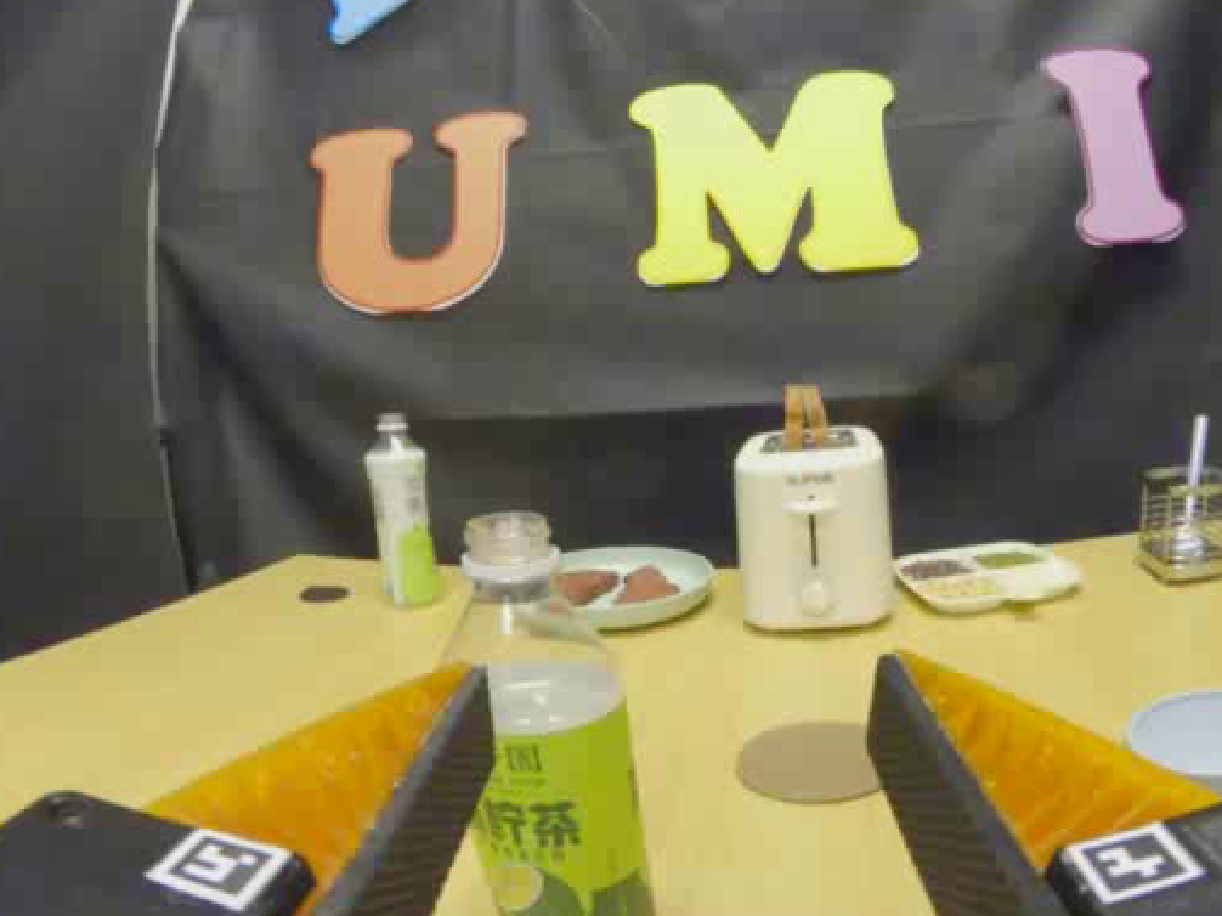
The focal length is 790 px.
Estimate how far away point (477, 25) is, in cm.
98.2
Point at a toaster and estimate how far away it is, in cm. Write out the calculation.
Location: (812, 530)
Endpoints: (737, 534), (887, 524)
Size in pixels = √((887 - 737)² + (534 - 524)²) = 150 px
Physical size ≈ 11.6 cm
Depth = focal length × physical size / size in pixels = 790 × 11.6 / 150 = 61.1 cm
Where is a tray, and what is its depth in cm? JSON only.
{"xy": [989, 574], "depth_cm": 62.0}
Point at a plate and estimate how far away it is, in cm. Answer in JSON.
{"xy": [693, 591], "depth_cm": 64.5}
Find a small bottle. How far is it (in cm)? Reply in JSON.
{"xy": [402, 516], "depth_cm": 68.4}
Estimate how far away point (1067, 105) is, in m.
0.86
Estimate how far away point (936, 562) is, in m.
0.68
